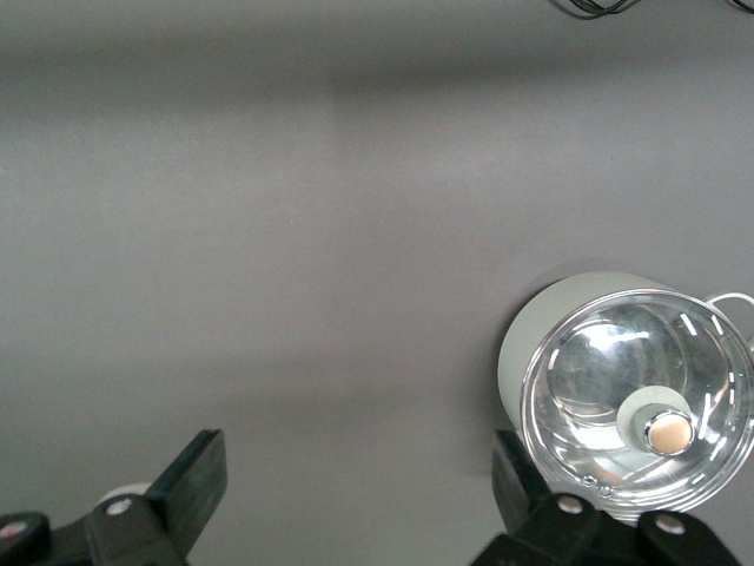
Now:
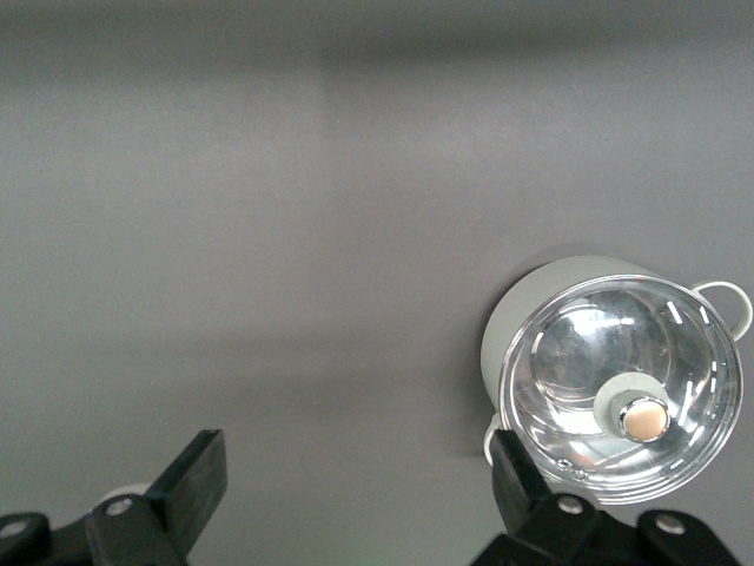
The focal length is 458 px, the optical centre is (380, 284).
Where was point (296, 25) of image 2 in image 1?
[306, 56]
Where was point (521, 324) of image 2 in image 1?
[539, 342]
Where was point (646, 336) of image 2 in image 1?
[661, 349]
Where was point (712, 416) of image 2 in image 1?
[732, 428]
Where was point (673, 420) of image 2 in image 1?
[696, 432]
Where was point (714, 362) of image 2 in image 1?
[731, 373]
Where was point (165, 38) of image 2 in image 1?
[179, 72]
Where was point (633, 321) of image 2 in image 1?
[648, 334]
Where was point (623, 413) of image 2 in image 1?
[648, 427]
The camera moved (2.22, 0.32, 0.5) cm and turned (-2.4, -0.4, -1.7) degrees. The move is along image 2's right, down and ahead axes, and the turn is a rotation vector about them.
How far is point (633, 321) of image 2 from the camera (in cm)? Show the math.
Match in image 1: (648, 334)
Lens distortion: small
With the camera's turn undone = (648, 334) rotated by (2.4, 0.4, 1.7) degrees = (650, 323)
Shift in x = 650 - 633 = 17 px
Pixels from centre = 650 - 380 = 270 px
Depth = (focal length * move right - pixels from centre * move ahead) / shift = (458 * 2.22 - 270 * 0.5) / 17 = (1016.76 - 135) / 17 = 881.76 / 17 = 51.9 cm
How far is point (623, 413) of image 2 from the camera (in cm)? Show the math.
Match in image 1: (648, 427)
Lens distortion: small
With the camera's turn undone = (648, 427) rotated by (2.4, 0.4, 1.7) degrees = (645, 415)
Shift in x = 645 - 623 = 22 px
Pixels from centre = 645 - 380 = 265 px
Depth = (focal length * move right - pixels from centre * move ahead) / shift = (458 * 2.22 - 265 * 0.5) / 22 = (1016.76 - 132.5) / 22 = 884.26 / 22 = 40.2 cm
